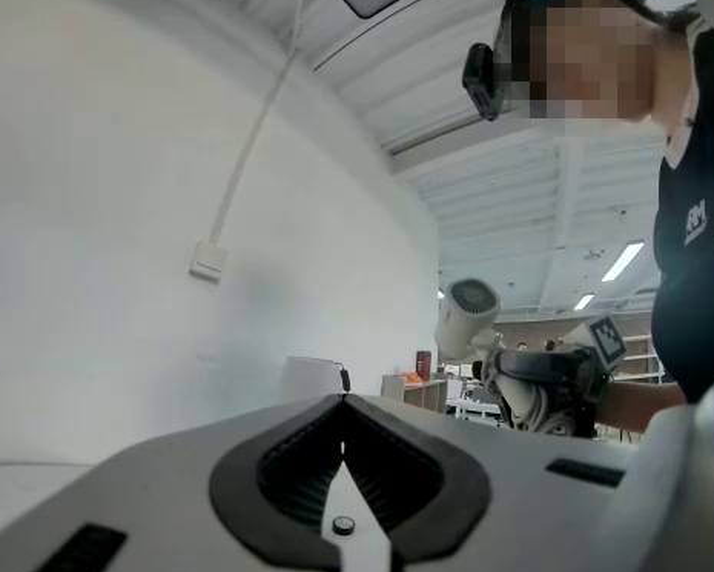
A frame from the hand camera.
**Question:** How far is the spot at column 323, row 299 from where the picture was taken?
**Answer:** I'd say 0.94 m.

**Question:** depth from camera for the spot at column 538, row 292
**Answer:** Around 4.00 m.

**Question:** Give an estimate of the distance between the spot at column 410, row 151 and the spot at column 406, row 169.
**Answer:** That's roughly 0.16 m.

**Question:** Camera distance of the spot at column 410, row 157?
**Answer:** Approximately 1.51 m.

**Question:** Of the two, the spot at column 406, row 169 and the spot at column 317, row 379, which one is farther back?
**Answer:** The spot at column 406, row 169 is further away.

**Question:** Tell me how far into the scene the spot at column 387, row 177 sits, measured from the camera.
**Answer:** The spot at column 387, row 177 sits about 1.54 m away.

**Question:** Tell me the distance from the viewpoint to the spot at column 410, row 151.
**Answer:** Roughly 1.52 m from the viewpoint.

